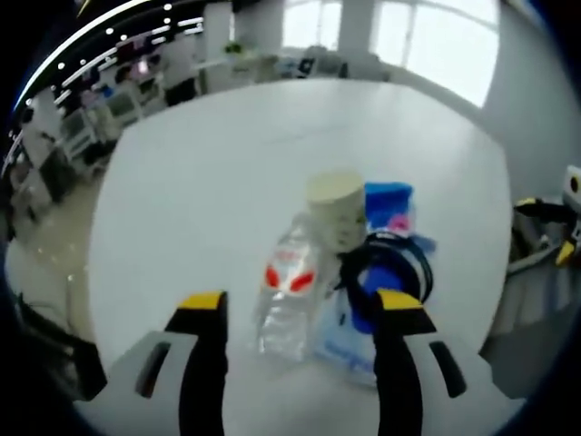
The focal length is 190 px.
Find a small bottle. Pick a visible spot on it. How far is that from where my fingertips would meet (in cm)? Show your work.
Where the fingertips would meet: pixel (293, 288), depth ≈ 12.4 cm
Small bottle: pixel (287, 299), depth ≈ 15.4 cm
Ahead = object depth - fingertip depth = 15.4 - 12.4 = 3.0 cm
Right of the fingertips ≈ -0.6 cm
Down from the fingertips ≈ 2.3 cm
Distance = √(ahead² + right² + down²) = √(3.0² + (-0.6)² + 2.3²) = 3.8 cm
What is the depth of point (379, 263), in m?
0.215
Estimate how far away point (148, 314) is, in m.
0.164
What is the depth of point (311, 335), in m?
0.168
